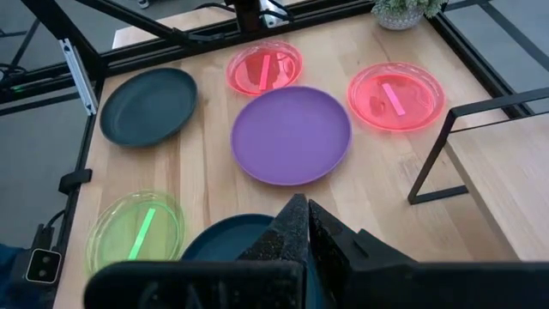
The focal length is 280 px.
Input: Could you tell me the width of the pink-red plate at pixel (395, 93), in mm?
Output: 159 millimeters
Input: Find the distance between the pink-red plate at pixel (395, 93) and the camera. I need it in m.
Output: 0.485 meters
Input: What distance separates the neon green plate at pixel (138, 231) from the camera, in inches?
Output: 16.7 inches
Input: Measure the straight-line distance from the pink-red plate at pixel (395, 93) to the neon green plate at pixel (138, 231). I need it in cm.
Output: 47.9 centimeters
